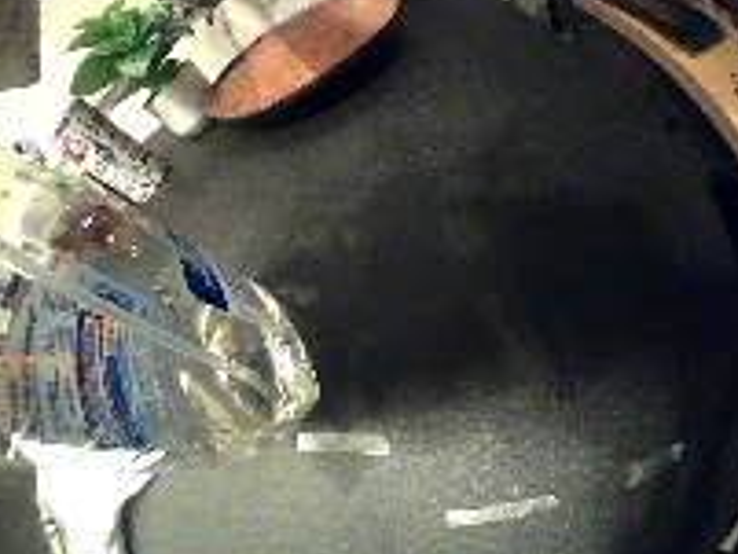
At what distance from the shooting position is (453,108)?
18.0 cm

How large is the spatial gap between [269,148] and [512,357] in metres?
0.257

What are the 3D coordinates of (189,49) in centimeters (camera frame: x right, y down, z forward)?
(-30.3, -40.0, 31.9)

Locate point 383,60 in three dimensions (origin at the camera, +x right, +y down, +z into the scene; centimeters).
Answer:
(2.2, -21.7, 23.2)

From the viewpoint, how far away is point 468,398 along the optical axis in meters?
0.121

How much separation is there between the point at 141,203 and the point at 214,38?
1.002ft

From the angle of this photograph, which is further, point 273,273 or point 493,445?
point 273,273

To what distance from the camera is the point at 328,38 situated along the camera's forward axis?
226 mm

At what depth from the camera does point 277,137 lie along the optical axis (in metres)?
0.242

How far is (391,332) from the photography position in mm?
144

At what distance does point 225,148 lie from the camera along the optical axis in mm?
275

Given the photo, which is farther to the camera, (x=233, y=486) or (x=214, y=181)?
(x=214, y=181)

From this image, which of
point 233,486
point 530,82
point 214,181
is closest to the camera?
point 233,486

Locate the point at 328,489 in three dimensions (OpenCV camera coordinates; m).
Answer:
(-0.017, 0.112, 0.123)

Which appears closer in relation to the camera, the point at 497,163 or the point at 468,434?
the point at 468,434

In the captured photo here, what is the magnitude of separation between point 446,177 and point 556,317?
0.329 ft

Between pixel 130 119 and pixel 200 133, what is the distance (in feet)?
1.160

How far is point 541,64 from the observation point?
0.545 feet

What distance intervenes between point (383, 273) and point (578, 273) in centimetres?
10.2

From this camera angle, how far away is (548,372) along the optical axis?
0.369 ft

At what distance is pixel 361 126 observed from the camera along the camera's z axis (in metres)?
0.205

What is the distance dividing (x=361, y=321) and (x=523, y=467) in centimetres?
10.9

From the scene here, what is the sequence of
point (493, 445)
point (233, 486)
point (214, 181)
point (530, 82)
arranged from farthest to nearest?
point (214, 181) > point (530, 82) > point (233, 486) > point (493, 445)
